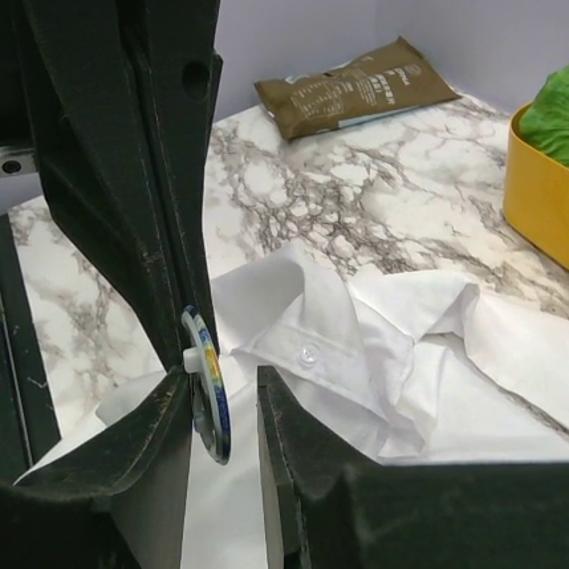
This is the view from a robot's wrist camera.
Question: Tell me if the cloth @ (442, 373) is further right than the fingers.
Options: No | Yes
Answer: Yes

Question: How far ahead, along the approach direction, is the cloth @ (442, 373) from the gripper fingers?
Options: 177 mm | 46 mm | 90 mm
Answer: 177 mm

